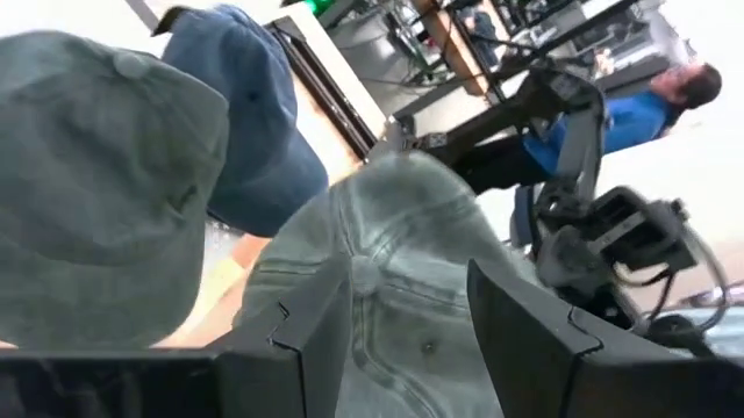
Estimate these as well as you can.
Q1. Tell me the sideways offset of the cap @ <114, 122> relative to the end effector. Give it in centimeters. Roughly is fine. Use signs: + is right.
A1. -17

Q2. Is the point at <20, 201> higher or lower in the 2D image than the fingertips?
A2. higher

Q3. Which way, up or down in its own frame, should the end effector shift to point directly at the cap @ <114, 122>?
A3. up

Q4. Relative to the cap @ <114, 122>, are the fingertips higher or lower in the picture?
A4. lower

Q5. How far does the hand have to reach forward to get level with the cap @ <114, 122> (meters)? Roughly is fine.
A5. 0.14

